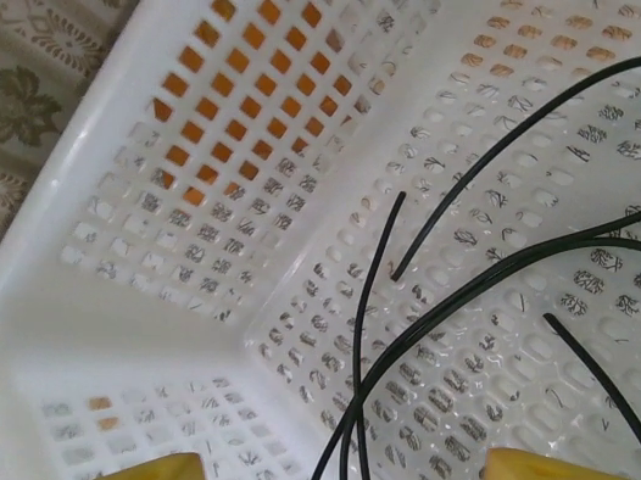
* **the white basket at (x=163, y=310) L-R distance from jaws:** Left: 0.076 m.
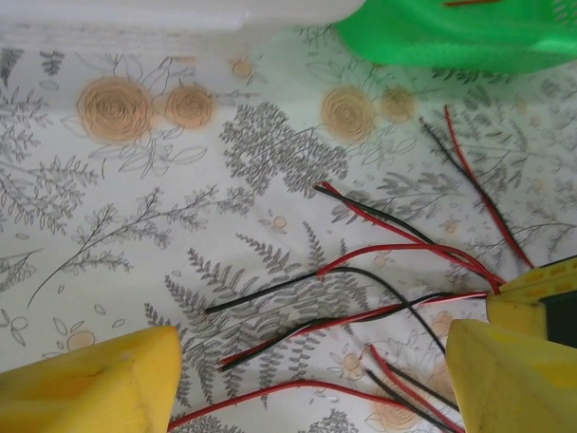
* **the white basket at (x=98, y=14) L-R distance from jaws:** Left: 0.070 m.
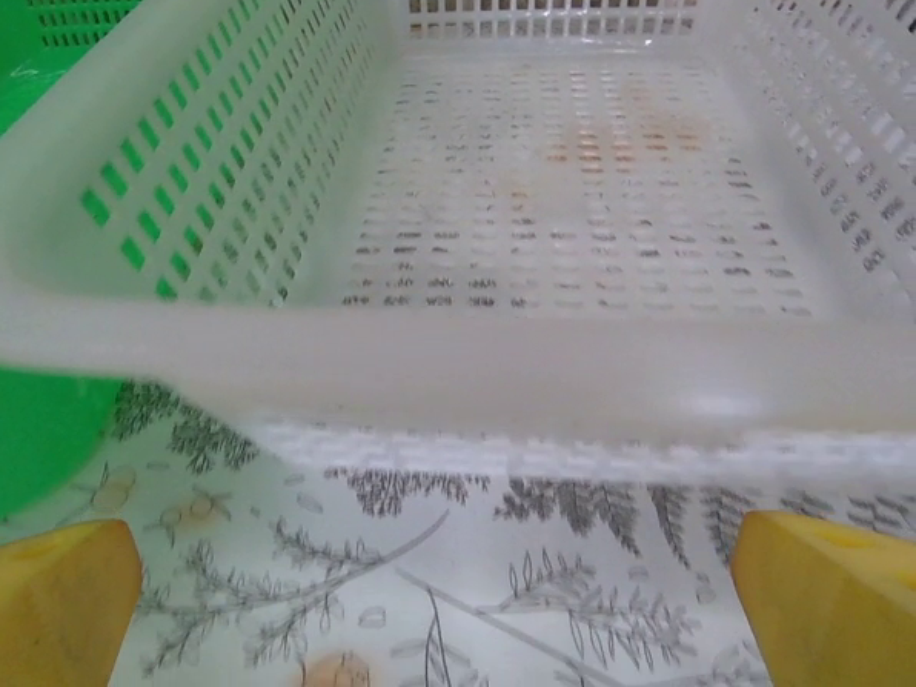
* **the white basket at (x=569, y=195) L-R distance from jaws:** Right: 0.062 m.
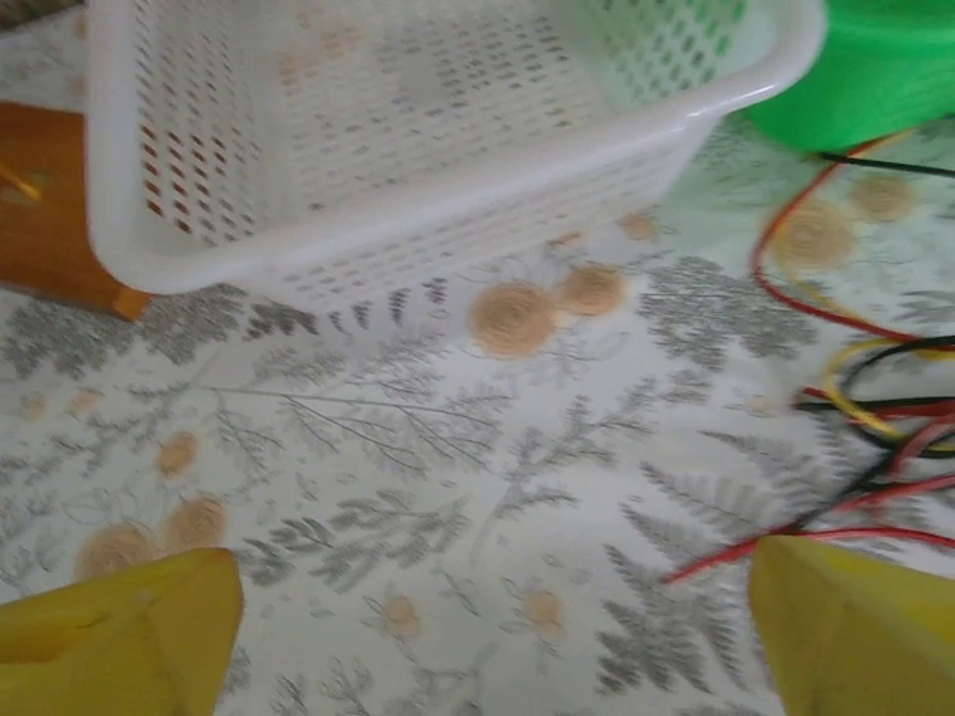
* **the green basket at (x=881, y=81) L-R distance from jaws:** Right: 0.149 m.
